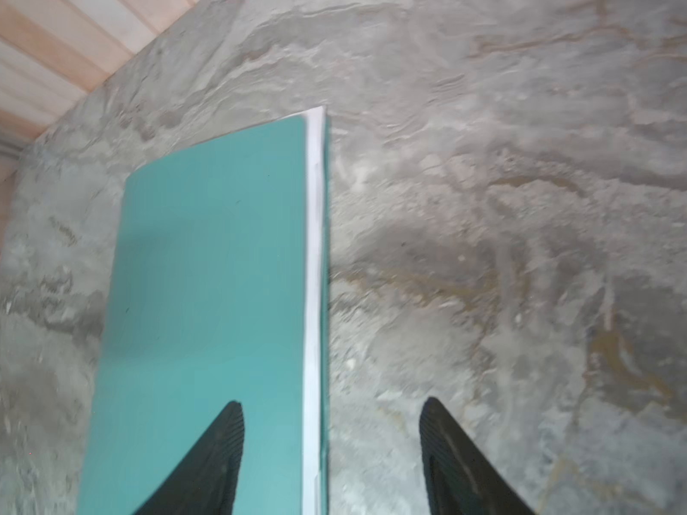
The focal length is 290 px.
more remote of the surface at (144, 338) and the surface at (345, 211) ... the surface at (144, 338)
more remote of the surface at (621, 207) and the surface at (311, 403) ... the surface at (311, 403)
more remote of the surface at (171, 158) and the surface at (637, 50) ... the surface at (171, 158)
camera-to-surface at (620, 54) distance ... 14 cm
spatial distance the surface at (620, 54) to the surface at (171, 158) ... 35 cm
